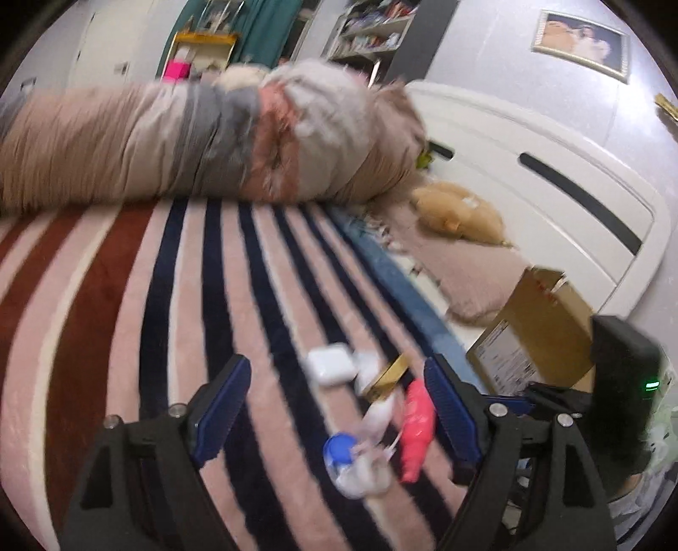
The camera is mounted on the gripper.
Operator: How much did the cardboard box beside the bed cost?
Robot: Can't tell from the photo
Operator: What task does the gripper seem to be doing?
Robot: It seems to be getting ready to pick up one of the small items on the bed.
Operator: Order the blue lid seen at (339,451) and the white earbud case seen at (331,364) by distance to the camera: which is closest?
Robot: blue lid
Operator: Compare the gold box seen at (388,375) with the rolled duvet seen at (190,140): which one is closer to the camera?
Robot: gold box
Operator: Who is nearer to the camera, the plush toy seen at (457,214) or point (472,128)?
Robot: plush toy seen at (457,214)
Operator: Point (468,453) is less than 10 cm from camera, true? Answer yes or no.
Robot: Yes
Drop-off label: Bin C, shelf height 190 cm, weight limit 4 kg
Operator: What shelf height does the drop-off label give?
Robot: The label gives a shelf height of 190 cm.
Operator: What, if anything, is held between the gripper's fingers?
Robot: Nothing
